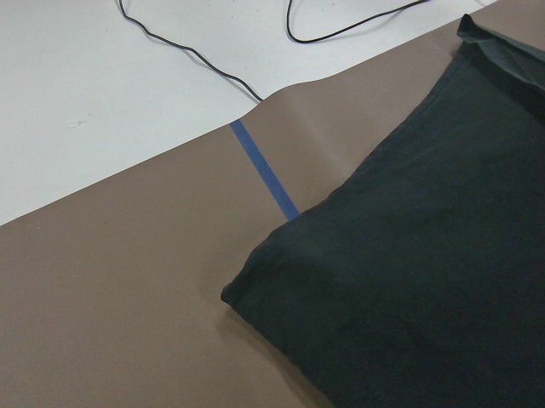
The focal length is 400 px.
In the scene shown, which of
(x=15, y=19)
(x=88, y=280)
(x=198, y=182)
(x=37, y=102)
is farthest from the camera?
(x=15, y=19)

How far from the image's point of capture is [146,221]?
1.010 feet

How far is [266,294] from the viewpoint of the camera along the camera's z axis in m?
0.261

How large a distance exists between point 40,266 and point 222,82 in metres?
0.328

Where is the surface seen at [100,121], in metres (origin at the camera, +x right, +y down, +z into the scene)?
(-0.221, -0.109, 0.508)

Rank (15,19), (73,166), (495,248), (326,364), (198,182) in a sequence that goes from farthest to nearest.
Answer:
(15,19)
(73,166)
(198,182)
(495,248)
(326,364)

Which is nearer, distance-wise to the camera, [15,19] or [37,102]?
[37,102]

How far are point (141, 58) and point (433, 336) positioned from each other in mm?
520

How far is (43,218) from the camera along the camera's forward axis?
31.8 cm

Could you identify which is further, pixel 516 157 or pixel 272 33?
pixel 272 33

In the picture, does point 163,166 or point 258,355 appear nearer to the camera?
point 258,355

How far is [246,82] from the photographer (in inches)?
20.47

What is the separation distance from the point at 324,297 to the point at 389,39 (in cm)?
42.1

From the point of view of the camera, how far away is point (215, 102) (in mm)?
507

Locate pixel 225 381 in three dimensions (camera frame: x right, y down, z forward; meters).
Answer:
(-0.030, 0.109, 0.246)

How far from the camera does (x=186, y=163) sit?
0.331 meters

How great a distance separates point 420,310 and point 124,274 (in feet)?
0.671

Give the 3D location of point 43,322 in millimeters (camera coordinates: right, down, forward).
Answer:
(-160, 82, 277)

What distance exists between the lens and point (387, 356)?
23.6cm

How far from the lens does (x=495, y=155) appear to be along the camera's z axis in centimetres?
30.0

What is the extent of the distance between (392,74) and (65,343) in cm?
34.0

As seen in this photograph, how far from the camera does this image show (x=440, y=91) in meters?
0.339

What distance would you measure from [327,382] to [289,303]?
0.051 meters
